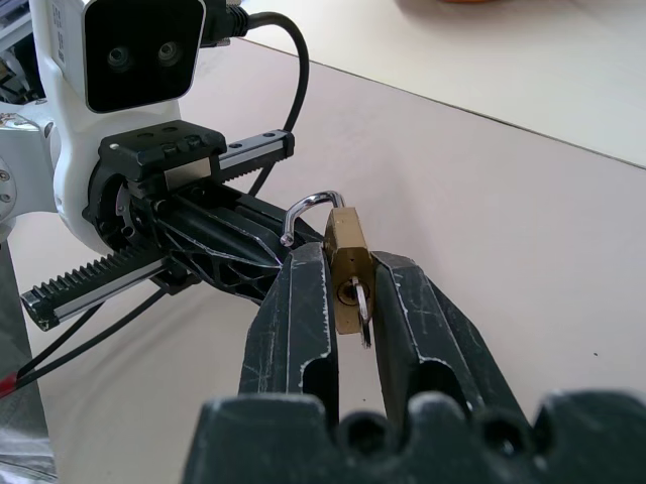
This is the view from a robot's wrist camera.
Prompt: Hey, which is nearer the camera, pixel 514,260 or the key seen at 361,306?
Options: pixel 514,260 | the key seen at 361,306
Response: the key seen at 361,306

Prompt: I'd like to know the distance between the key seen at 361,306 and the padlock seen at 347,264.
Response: 1.1 centimeters.

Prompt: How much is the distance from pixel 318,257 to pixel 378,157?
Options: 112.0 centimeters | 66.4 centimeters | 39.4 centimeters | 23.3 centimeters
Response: 23.3 centimeters

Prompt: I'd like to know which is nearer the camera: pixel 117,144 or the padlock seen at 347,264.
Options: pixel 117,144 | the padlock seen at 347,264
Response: the padlock seen at 347,264

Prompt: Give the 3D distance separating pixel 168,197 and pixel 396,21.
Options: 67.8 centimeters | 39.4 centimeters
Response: 39.4 centimeters

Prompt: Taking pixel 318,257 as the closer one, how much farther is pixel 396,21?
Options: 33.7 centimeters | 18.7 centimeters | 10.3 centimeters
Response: 33.7 centimeters

